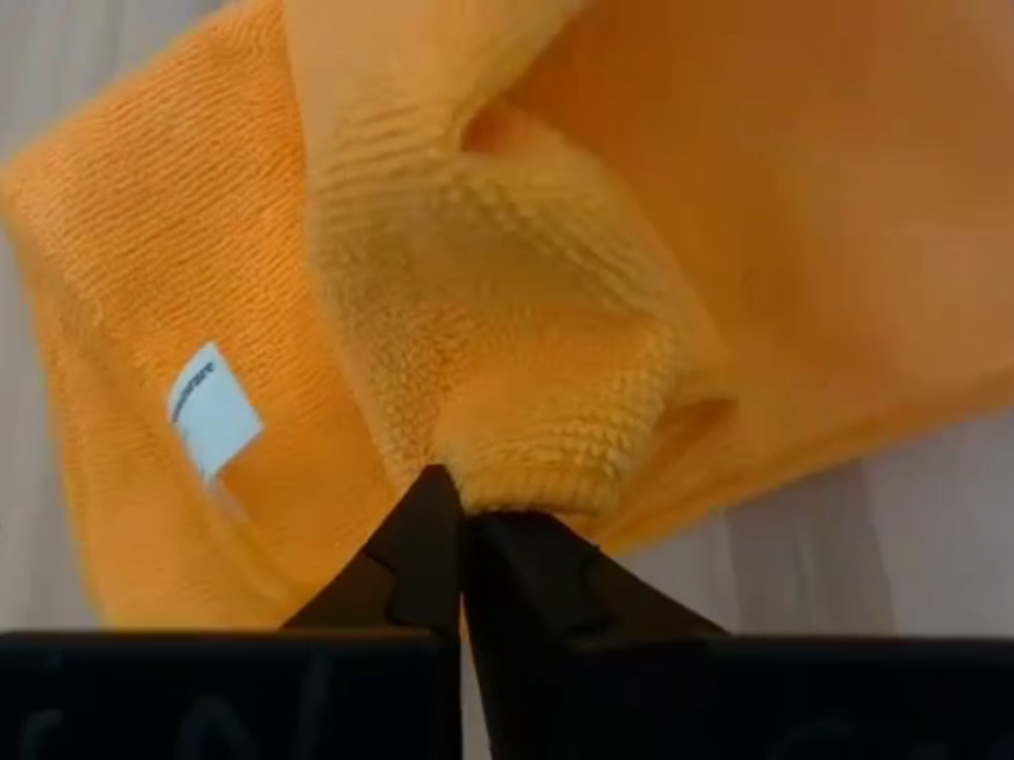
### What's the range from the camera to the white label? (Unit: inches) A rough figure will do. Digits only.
5

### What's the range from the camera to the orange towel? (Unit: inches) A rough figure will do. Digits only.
3

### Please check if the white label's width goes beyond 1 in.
No

